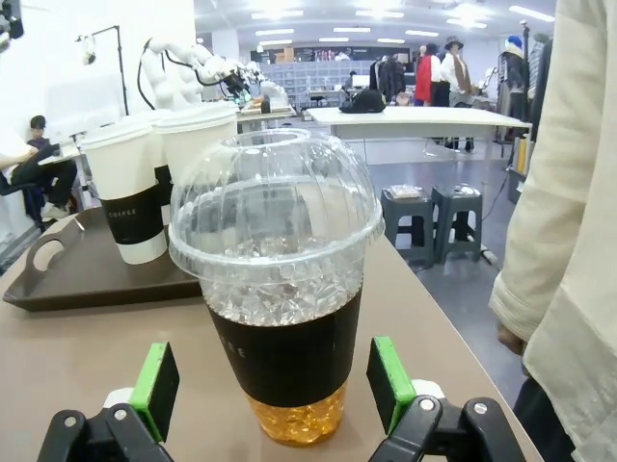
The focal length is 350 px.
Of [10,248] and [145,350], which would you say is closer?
[145,350]

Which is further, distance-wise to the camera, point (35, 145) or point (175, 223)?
point (35, 145)

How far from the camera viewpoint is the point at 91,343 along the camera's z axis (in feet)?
0.920

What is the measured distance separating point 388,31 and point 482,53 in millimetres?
1878

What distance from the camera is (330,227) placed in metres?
0.119

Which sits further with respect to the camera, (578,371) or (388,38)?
(388,38)

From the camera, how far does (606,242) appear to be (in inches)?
7.82

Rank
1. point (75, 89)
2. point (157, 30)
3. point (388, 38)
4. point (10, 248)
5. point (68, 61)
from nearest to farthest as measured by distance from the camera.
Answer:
point (75, 89) → point (68, 61) → point (10, 248) → point (157, 30) → point (388, 38)

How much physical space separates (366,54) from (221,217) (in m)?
6.201

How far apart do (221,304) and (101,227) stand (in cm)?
50.9

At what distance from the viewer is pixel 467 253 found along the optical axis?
209.8 centimetres

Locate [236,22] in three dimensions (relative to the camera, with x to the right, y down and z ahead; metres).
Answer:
(-1.177, -3.546, 4.857)

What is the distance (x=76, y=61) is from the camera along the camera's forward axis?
6.303 ft

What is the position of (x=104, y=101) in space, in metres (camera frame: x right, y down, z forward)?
(-1.358, -0.919, 1.919)

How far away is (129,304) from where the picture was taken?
0.336m

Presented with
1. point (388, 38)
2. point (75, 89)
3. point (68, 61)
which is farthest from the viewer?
point (388, 38)

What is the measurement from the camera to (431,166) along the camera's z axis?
401.1 centimetres

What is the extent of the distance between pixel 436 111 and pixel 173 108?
63.58 inches

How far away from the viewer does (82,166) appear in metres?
1.926

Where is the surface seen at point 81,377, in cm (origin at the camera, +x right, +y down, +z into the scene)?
(-19.6, 11.9, 23.9)

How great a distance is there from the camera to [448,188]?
2021mm

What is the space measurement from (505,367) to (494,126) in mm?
1263

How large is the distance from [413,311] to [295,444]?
16.6 centimetres
